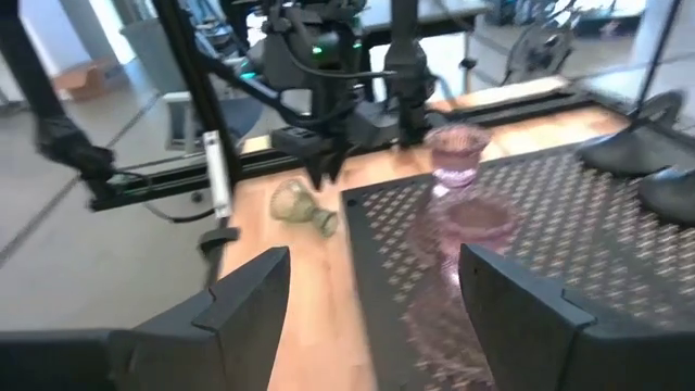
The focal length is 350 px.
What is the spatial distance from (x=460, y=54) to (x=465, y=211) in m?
1.217

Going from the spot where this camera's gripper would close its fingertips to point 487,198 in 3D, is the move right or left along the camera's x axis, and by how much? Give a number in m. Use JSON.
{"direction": "right", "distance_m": 0.062}

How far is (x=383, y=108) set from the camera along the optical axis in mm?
457

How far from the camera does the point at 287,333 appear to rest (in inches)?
15.27

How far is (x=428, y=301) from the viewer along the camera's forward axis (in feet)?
0.770

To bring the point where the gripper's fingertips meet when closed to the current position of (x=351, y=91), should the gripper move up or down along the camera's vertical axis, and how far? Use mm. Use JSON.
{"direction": "up", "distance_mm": 146}

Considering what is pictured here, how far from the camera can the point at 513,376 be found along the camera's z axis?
7.9 cm

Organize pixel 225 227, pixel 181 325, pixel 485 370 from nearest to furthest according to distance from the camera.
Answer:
pixel 181 325
pixel 485 370
pixel 225 227

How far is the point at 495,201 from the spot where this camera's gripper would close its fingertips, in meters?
0.092

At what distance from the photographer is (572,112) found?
689 millimetres

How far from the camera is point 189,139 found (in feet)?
6.763

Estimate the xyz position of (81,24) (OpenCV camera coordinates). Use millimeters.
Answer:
(-3401, -2242, 4500)

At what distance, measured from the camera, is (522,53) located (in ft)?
8.154

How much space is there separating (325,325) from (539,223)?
0.242 metres

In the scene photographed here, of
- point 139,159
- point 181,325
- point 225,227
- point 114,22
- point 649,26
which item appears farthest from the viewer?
point 114,22

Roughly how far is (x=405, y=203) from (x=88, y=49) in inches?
233.74

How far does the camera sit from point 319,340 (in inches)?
14.74

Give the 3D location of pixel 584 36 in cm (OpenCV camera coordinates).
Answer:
(248.6, -166.2, 358.3)

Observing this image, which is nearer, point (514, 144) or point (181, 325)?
point (181, 325)

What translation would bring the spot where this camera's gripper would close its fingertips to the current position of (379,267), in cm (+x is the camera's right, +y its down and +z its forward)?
(1.6, 3.5, 15.6)

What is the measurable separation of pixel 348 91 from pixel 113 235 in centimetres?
214.2

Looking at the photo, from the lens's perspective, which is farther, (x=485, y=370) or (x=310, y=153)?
(x=310, y=153)

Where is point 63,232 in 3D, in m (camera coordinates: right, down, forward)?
(-1.738, 0.221, 2.149)

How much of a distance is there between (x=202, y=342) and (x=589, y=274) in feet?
0.856

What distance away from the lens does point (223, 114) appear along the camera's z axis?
24.09 inches

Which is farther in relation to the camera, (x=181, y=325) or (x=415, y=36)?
(x=415, y=36)

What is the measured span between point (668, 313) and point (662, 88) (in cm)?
317.7
